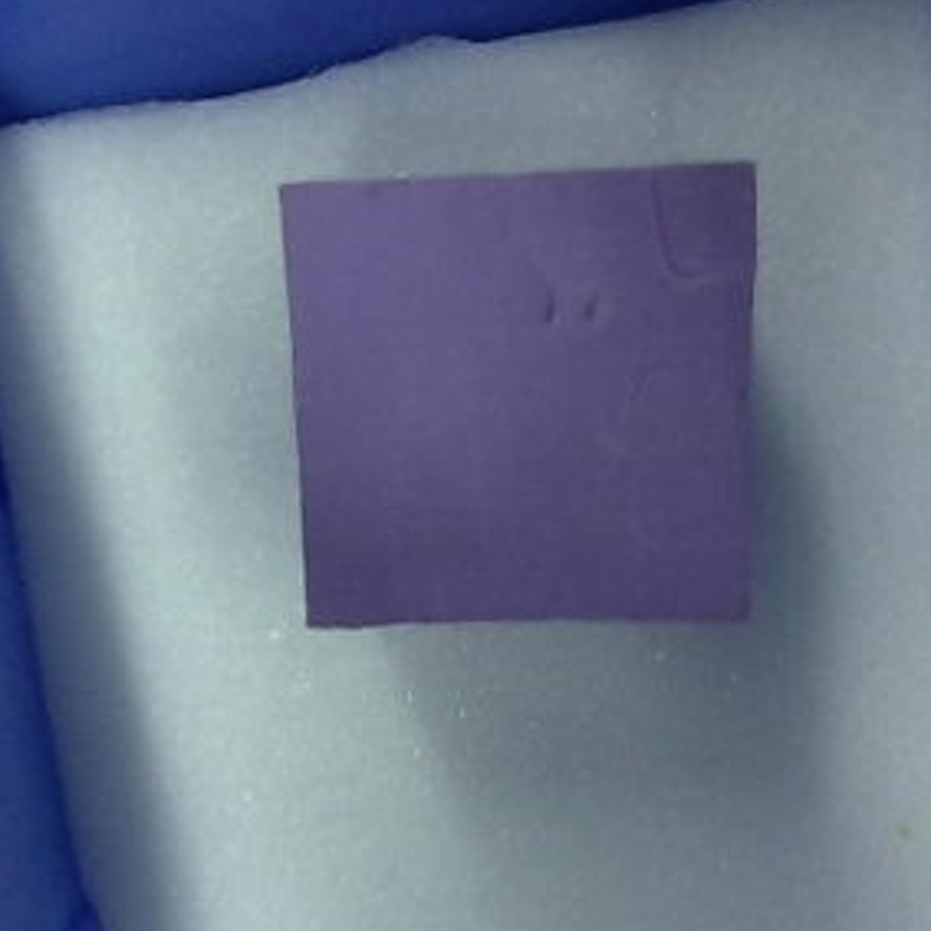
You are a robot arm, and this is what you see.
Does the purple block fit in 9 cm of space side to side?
Yes.
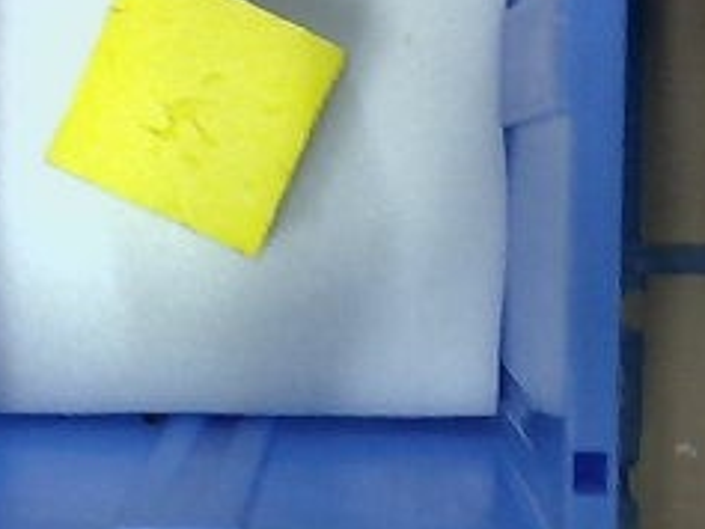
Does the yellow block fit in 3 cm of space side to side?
No.
